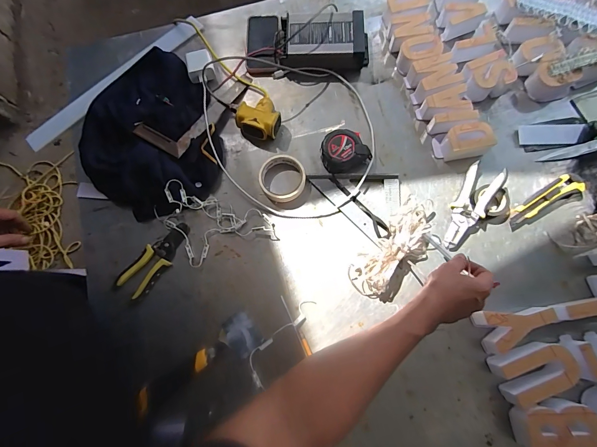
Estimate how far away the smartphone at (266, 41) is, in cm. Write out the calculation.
Opposite edges: (263, 16), (261, 76)
Real size parallel to the image plane ≈ 13.3 cm
Size in pixels = √((263 - 261)² + (76 - 16)²) = 60 px
Focal length ≈ 320 px
Distance from the camera = focal length · real size / size in pixels = 320 · 13.3 / 60 = 70.9 cm
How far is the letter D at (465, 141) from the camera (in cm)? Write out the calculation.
Opposite edges: (434, 149), (495, 137)
Real size parallel to the image plane ≈ 12.1 cm
Size in pixels = √((495 - 434)² + (149 - 137)²) = 62 px
Distance from the camera = focal length · real size / size in pixels = 320 · 12.1 / 62 = 62.5 cm
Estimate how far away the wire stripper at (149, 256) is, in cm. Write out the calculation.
Opposite edges: (180, 222), (118, 289)
Real size parallel to the image plane ≈ 17.0 cm
Size in pixels = √((180 - 118)² + (289 - 222)²) = 91 px
Distance from the camera = focal length · real size / size in pixels = 320 · 17.0 / 91 = 59.8 cm
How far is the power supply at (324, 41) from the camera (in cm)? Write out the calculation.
Opposite edges: (285, 40), (367, 40)
Real size parallel to the image plane ≈ 17.6 cm
Size in pixels = 367 - 285 = 82 px
Distance from the camera = focal length · real size / size in pixels = 320 · 17.6 / 82 = 68.7 cm
